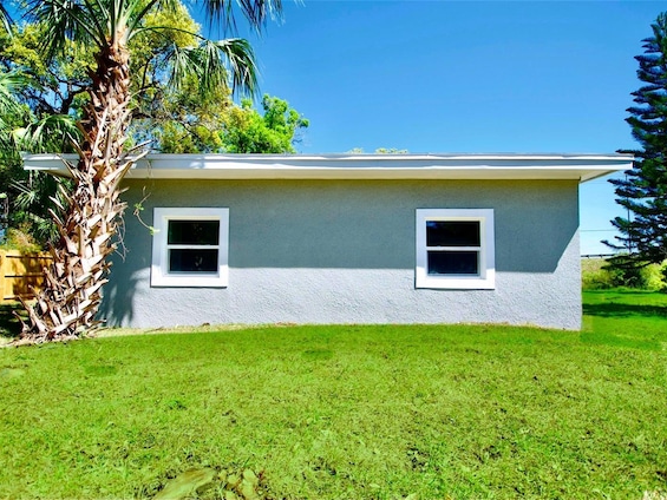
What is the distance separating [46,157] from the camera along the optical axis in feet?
21.2

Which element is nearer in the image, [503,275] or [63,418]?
[63,418]

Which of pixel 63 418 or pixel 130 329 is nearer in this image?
pixel 63 418

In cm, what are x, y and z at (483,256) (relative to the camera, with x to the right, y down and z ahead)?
(265, 11, 711)

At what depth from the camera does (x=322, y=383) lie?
12.3 ft

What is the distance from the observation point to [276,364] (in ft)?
14.2

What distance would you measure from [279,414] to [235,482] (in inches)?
32.2

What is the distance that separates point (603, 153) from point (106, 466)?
24.8ft

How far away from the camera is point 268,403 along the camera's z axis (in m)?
3.29

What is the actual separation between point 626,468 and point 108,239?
656cm

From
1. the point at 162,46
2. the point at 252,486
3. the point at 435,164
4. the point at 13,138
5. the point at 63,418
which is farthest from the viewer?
the point at 162,46

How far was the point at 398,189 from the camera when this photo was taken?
23.5 ft

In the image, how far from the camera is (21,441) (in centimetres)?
264

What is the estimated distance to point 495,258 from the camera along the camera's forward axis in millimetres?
7064

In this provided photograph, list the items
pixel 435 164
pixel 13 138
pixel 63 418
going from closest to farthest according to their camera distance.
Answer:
pixel 63 418, pixel 435 164, pixel 13 138

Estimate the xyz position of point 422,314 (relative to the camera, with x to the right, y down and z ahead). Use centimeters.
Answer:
(157, 114, 709)

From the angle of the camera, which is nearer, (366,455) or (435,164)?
(366,455)

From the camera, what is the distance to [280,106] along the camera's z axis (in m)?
30.2

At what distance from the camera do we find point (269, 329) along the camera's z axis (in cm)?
639

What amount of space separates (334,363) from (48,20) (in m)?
7.37

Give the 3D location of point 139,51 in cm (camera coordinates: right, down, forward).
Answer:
(-755, -776, 1529)

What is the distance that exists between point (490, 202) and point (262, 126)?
22.2 meters

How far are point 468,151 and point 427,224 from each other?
1.41 metres
